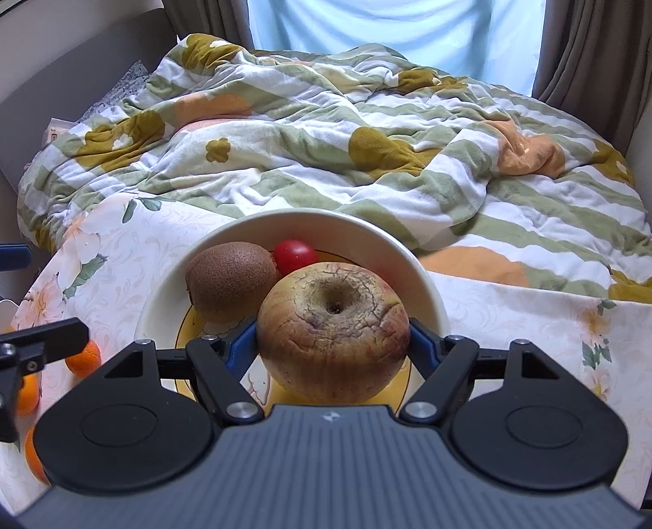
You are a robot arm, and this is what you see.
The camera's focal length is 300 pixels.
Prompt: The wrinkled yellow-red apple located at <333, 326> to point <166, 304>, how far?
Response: That's roughly 14.6 cm.

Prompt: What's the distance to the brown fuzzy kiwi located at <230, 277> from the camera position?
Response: Close to 18.3 cm.

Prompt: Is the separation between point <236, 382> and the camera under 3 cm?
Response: No.

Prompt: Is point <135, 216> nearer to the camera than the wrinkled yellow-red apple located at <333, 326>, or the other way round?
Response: The wrinkled yellow-red apple located at <333, 326> is in front.

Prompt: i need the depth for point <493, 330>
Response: Around 18.9 cm.

